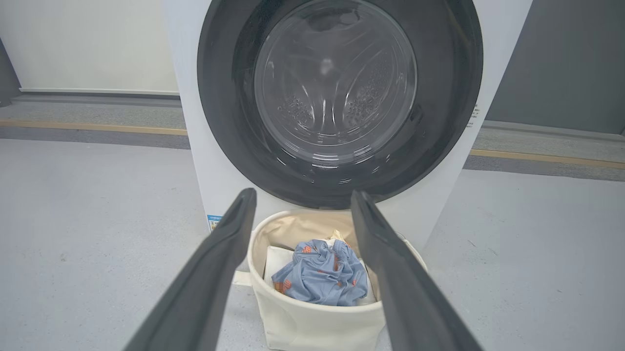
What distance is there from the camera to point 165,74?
4.514 ft

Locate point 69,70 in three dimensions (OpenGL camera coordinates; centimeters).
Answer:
(-150.4, 62.3, -139.3)

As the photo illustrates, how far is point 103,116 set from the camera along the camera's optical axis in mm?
1361

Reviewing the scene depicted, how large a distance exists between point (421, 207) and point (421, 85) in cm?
30.5

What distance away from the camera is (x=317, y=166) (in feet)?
1.701

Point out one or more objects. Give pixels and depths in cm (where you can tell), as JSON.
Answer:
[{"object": "glass", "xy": [334, 80]}, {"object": "clothes", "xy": [319, 278], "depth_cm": 45.0}]

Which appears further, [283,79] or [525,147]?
[525,147]

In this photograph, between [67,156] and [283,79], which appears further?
[67,156]

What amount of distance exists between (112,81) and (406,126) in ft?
5.762

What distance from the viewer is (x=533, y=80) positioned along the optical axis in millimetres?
1283

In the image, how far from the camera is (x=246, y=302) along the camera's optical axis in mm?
596

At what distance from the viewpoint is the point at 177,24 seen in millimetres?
408

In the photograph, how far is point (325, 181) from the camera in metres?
0.522

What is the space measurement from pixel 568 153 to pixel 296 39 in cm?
152.7

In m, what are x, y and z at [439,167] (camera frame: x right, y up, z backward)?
(0.277, 0.005, -0.522)

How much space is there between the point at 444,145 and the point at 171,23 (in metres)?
0.541

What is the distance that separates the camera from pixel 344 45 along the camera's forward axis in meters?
0.418

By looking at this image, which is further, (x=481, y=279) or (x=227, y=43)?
(x=481, y=279)
